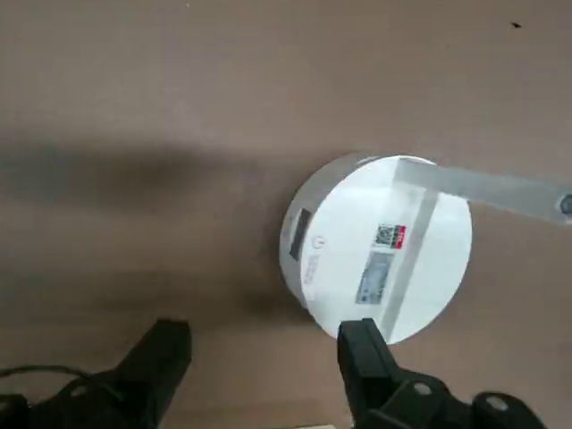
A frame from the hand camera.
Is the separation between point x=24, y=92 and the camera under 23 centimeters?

Yes

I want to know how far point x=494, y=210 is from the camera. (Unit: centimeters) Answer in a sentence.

Point x=494, y=210 lies at roughly 26.8 centimeters from the camera.

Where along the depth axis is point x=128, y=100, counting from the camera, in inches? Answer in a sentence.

Point x=128, y=100 lies at roughly 6.8 inches from the camera.

